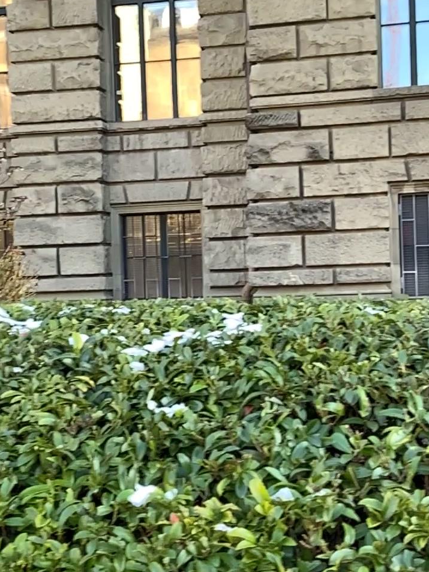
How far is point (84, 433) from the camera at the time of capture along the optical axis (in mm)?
2488

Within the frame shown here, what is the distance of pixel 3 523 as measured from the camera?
2.18 meters

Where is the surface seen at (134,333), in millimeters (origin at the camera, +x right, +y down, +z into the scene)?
(-255, 152, 3040)

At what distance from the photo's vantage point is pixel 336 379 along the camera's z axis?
101 inches

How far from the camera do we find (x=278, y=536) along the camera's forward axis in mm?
2071

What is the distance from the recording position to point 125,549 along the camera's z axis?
2.08 metres

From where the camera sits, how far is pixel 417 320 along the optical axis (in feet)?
10.1

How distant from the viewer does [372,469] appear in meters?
2.24

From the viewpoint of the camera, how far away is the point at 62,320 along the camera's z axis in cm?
325

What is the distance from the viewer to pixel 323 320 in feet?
10.4
